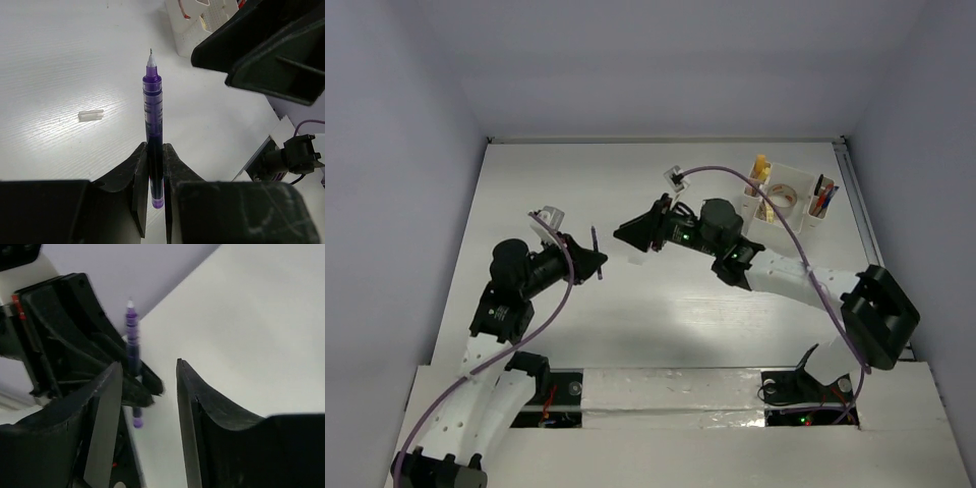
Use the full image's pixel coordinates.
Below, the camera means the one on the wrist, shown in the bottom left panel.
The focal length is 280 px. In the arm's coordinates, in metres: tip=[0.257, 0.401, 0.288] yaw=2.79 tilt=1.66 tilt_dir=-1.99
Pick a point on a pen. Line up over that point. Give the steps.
Pen: pixel (133, 336)
Going straight down, the gripper lands at: (301, 485)
Error right in the image ≈ -0.024 m
Error up in the image ≈ 0.045 m
Image right, in the arm's axes = (cos(yaw), sin(yaw)) = (cos(2.79), sin(2.79)) = (-0.939, 0.344)
Image up, in the arm's axes = (-sin(yaw), cos(yaw)) = (-0.344, -0.939)
Move = error right × image right + error up × image up = -0.024 × (-0.939, 0.344) + 0.045 × (-0.344, -0.939) = (0.007, -0.051) m
Goal = tip + move = (0.257, 0.401) + (0.007, -0.051) = (0.264, 0.350) m
Length of the move = √(0.007² + (-0.051)²) = 0.051 m
Lined up to begin with (within 0.02 m)? 0.051 ≥ 0.02, so no
